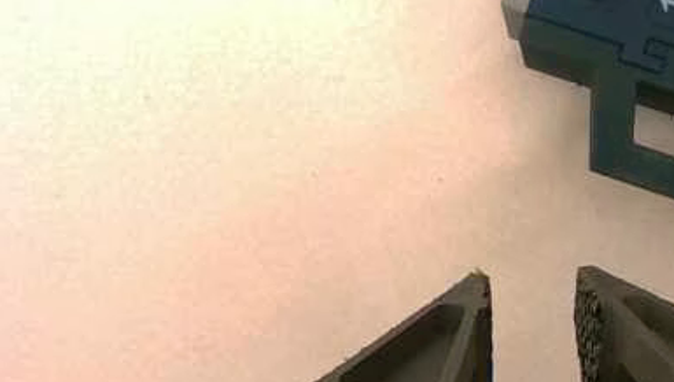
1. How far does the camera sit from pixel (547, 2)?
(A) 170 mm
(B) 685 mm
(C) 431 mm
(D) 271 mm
D
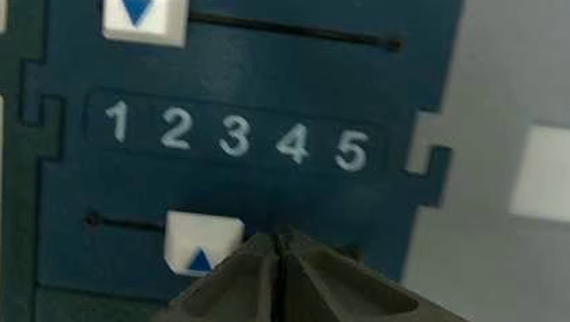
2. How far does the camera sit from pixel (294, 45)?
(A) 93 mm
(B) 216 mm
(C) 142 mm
C
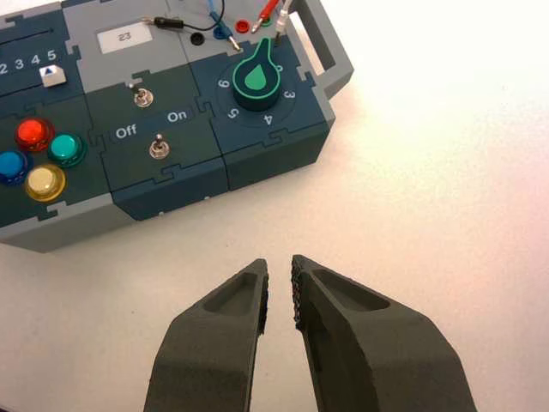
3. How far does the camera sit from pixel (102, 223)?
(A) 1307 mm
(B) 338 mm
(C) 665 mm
B
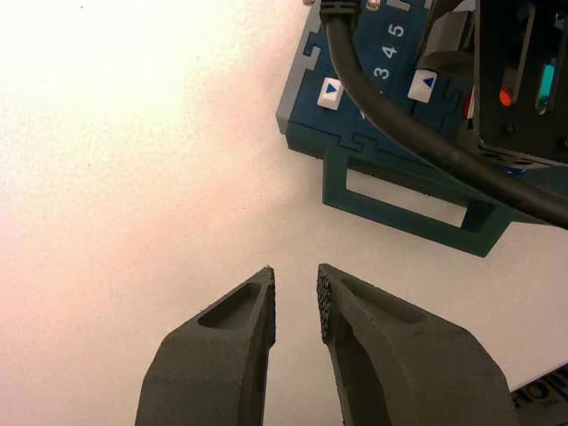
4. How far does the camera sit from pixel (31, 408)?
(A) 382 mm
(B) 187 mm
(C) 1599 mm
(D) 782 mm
A
